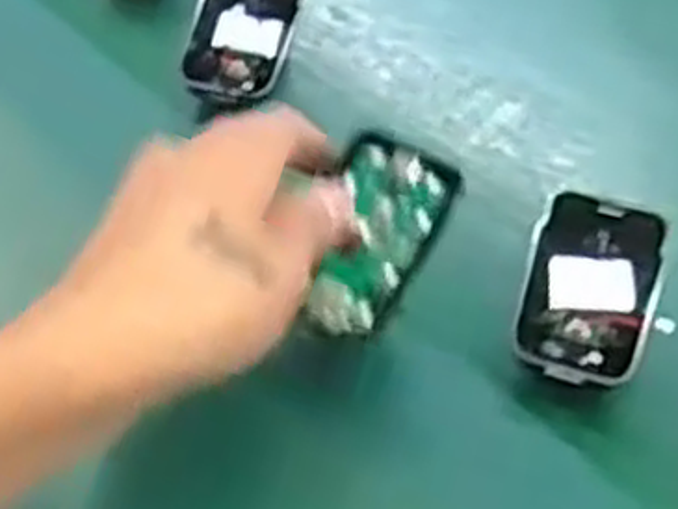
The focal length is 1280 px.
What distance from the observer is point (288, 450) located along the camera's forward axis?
43.6 cm

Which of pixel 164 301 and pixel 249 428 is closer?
pixel 164 301

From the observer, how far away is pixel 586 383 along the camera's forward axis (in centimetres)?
44.9

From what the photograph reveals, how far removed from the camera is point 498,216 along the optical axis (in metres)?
0.53

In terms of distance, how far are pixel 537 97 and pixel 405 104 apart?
0.06 metres

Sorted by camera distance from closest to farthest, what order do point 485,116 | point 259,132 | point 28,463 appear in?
point 28,463, point 259,132, point 485,116

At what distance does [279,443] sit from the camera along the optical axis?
437 millimetres

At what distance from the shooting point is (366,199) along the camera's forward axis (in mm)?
443

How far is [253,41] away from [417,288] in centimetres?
14.2

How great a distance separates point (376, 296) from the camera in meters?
0.43

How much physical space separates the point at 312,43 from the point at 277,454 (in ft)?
0.74

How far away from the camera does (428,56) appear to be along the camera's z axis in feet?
1.97

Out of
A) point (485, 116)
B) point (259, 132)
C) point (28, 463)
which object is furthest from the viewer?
point (485, 116)

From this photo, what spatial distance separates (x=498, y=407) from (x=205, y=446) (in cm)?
10.2

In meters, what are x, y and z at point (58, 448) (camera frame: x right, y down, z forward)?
(-0.072, 0.050, 0.330)

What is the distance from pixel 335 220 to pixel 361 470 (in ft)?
0.28

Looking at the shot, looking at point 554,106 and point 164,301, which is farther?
point 554,106

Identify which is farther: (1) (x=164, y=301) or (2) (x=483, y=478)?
(2) (x=483, y=478)

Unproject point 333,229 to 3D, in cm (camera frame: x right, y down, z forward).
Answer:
(-0.2, -0.8, 42.0)

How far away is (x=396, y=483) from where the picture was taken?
439 mm

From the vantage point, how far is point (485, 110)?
0.58 m

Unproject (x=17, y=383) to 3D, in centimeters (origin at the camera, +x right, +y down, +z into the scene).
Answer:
(-8.0, 3.2, 31.9)

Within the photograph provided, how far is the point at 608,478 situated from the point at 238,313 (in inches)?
6.05
